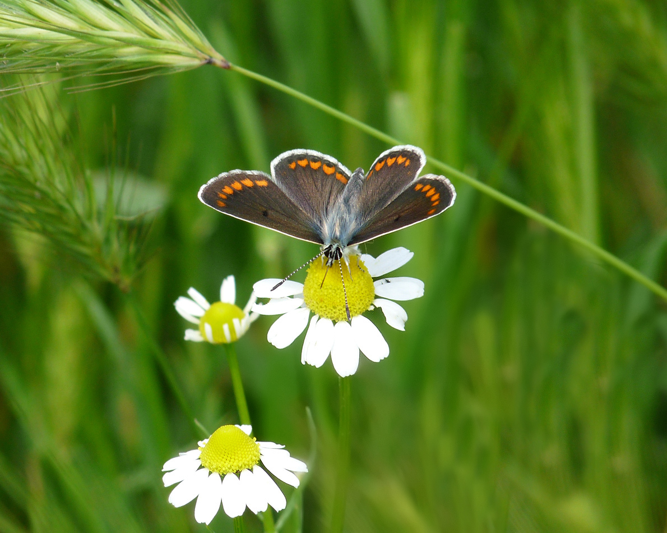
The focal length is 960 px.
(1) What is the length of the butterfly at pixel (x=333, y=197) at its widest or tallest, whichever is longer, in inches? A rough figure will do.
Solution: About 1 in
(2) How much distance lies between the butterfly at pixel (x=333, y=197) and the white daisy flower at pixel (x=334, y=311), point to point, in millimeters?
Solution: About 20 mm
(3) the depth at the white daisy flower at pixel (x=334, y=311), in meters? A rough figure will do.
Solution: About 0.10 m
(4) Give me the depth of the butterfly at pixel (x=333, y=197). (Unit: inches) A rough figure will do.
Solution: About 4 in
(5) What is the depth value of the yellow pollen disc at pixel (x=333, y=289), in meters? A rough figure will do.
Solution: About 0.10 m
